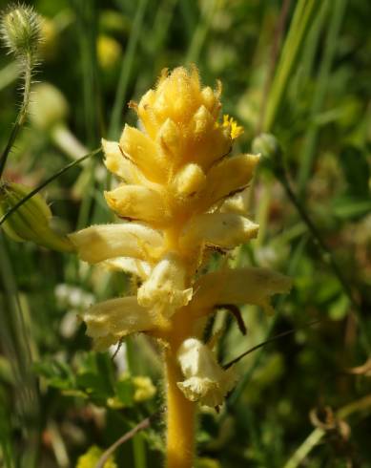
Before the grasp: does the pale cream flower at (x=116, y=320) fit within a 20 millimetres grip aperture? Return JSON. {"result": true}
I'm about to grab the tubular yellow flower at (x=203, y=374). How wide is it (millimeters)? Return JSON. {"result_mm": 9}
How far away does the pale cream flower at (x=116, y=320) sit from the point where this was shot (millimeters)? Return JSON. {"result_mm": 205}
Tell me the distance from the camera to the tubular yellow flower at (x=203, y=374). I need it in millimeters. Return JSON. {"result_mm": 199}
